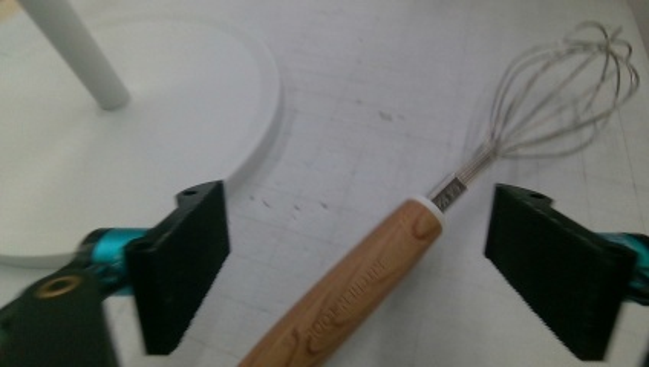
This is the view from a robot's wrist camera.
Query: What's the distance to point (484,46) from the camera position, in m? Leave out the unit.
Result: 0.247
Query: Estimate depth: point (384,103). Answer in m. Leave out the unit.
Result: 0.216
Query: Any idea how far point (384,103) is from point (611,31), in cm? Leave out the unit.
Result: 19.6
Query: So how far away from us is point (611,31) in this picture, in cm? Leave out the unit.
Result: 25.3
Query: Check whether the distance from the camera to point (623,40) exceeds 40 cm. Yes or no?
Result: no
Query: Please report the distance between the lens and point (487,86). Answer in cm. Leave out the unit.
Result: 22.3
